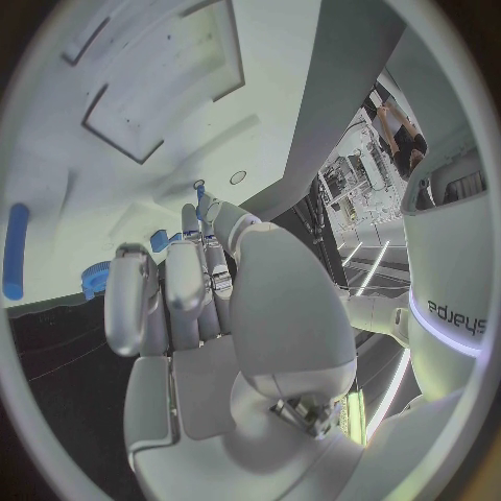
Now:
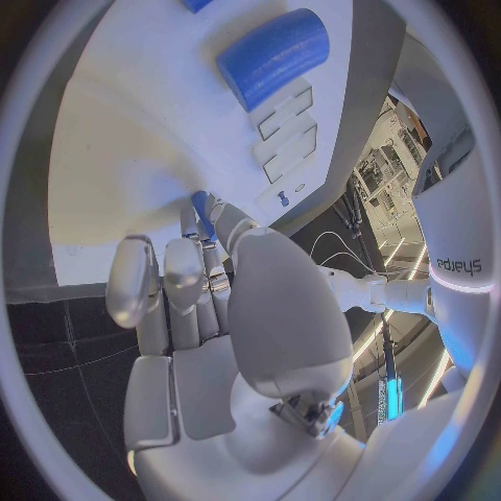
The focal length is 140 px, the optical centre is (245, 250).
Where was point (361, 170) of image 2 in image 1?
[326, 175]
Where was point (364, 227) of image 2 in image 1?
[326, 232]
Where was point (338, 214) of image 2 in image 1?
[299, 216]
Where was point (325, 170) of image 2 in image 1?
[282, 157]
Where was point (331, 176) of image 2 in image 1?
[292, 170]
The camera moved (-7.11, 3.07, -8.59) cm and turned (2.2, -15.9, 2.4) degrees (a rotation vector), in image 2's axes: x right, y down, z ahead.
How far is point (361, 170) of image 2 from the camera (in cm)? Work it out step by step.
In image 1: (326, 175)
Lens distortion: too large to triangulate
Depth by eye ≈ 216.9 cm
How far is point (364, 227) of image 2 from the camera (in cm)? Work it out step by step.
In image 1: (326, 232)
Lens distortion: too large to triangulate
Depth by eye ≈ 111.5 cm
